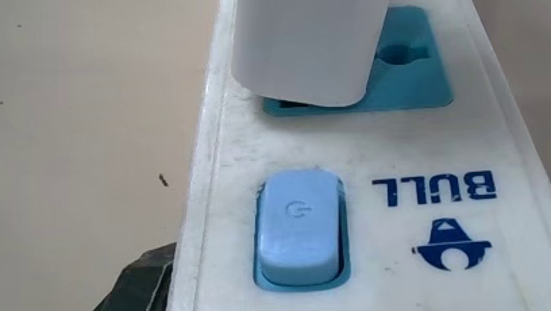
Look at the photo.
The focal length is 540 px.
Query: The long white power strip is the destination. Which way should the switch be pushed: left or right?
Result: Right.
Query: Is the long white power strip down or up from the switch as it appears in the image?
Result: Down.
